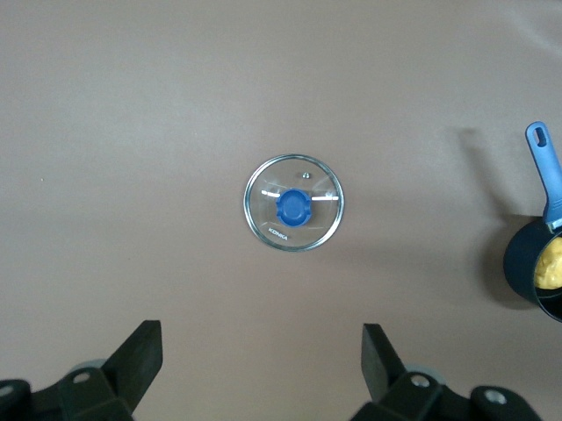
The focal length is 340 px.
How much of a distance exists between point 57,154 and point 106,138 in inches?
3.73

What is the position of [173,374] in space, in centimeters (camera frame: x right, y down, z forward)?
(-21.3, 31.0, 65.4)

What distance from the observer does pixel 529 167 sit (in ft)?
1.92

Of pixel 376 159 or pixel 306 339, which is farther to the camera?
pixel 306 339

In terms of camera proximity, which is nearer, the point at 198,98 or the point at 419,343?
the point at 198,98

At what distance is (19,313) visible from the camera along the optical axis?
2.099 ft

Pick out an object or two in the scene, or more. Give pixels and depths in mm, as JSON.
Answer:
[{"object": "pot", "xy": [530, 274], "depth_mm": 532}]

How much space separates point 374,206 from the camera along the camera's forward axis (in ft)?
1.97

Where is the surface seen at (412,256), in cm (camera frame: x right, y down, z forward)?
(23.2, 7.6, 61.3)

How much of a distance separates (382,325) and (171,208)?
17.41 inches

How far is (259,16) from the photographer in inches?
21.93

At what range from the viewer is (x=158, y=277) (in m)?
0.62

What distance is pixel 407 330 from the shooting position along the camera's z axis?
63.3cm

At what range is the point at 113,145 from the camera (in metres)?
0.59

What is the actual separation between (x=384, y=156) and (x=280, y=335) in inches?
14.85

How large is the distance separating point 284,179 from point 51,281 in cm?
47.4

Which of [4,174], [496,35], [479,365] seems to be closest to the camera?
[496,35]

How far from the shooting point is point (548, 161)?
48.6cm
